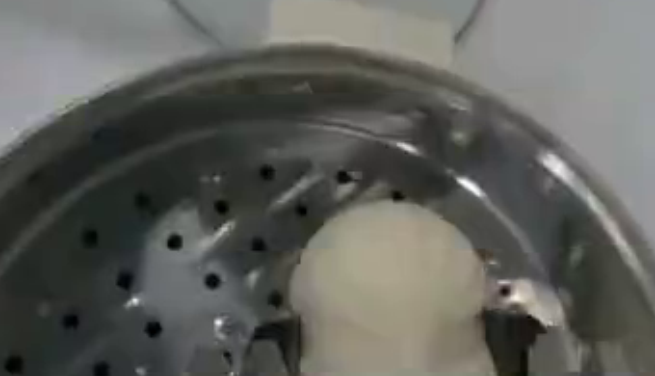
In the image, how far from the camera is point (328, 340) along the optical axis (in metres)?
0.192

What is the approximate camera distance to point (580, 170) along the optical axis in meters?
0.234

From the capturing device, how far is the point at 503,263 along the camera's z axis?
0.285 metres

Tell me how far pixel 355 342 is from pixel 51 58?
332 millimetres

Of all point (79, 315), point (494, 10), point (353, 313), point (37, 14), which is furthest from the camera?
point (494, 10)

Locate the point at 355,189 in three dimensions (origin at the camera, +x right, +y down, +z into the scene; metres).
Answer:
(0.013, 0.001, 0.290)

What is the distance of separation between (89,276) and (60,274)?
11mm

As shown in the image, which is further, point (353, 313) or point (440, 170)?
point (440, 170)

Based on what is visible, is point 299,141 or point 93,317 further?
point 299,141

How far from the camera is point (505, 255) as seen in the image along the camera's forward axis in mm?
285

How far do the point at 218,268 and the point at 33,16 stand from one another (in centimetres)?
26.5

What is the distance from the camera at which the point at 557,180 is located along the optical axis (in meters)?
0.237

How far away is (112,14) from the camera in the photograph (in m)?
0.442

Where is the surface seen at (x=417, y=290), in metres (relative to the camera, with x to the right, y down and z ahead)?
(0.028, 0.032, 0.194)

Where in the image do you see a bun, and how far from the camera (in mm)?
(388, 286), 195 mm

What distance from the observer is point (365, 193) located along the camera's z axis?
291 mm

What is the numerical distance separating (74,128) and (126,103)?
1.8 centimetres

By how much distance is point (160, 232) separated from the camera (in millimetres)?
269
